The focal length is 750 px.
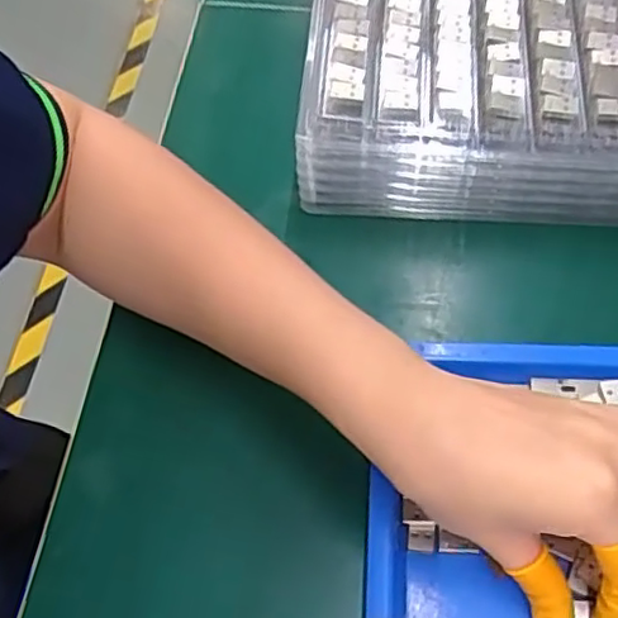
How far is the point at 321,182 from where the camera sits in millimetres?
415

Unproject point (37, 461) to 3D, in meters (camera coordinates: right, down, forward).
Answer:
(-0.159, 0.093, 0.460)

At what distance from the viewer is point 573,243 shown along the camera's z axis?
41.8 cm

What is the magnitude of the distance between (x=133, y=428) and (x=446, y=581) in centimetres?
16.2

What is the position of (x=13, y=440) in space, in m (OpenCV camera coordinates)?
(-0.178, 0.083, 0.477)

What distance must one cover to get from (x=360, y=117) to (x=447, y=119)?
0.149ft

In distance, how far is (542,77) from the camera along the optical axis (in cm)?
40.6

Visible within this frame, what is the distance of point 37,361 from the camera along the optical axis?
1342mm

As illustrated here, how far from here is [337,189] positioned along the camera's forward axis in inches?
16.41

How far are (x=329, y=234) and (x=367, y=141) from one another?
0.07m

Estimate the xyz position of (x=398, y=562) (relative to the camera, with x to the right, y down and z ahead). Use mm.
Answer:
(38, 108, 305)

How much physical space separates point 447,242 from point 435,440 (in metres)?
0.20

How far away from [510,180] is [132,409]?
223 millimetres

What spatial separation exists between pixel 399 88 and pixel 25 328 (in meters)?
1.08

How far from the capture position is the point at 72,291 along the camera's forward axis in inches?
52.64

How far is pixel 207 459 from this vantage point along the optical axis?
0.36 meters

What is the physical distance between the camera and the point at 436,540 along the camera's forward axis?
12.33 inches

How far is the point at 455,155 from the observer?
0.39 m
